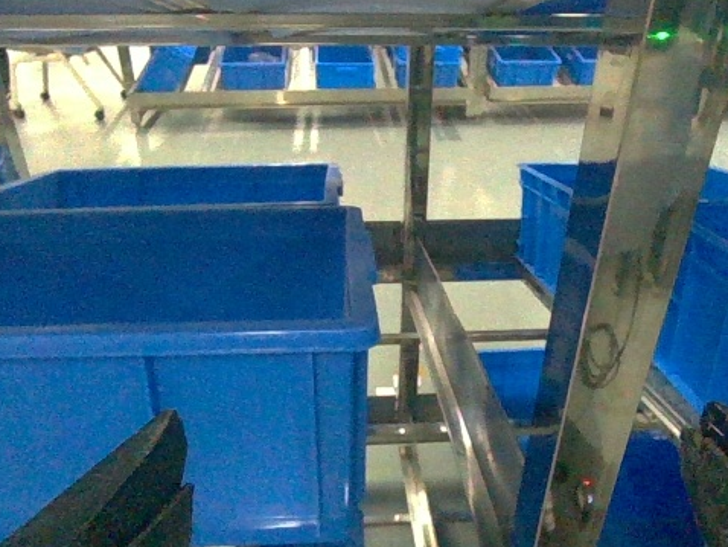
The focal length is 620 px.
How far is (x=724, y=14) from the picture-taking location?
0.207 metres

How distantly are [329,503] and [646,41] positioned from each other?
1.139ft

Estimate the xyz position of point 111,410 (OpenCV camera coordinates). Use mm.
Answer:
(-160, 88, 399)

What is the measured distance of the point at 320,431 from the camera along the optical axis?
1.329 ft

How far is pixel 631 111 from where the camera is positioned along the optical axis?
0.747 ft

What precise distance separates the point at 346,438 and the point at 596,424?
0.169 m

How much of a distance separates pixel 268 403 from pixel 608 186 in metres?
0.246

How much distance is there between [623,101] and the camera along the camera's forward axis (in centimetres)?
22.9

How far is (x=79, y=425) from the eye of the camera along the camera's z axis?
40.4 centimetres

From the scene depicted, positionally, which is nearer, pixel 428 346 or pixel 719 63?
pixel 719 63

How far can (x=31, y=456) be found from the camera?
416 millimetres

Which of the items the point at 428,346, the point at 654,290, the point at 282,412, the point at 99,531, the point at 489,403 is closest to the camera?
the point at 99,531

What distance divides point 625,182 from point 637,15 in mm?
61

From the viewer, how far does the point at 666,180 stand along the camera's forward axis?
23.8 centimetres

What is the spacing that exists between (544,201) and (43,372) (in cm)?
75.2

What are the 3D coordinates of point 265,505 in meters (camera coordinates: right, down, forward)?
(-0.067, 0.160, 0.427)

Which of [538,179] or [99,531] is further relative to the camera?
[538,179]

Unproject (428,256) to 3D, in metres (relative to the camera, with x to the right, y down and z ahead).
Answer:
(0.103, -0.026, 0.974)

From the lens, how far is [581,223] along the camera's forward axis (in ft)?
0.890

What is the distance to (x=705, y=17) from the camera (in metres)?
0.209

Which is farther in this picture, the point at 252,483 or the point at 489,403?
the point at 489,403

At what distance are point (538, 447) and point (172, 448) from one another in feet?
0.937

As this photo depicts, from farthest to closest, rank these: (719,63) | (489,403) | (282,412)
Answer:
(489,403)
(282,412)
(719,63)
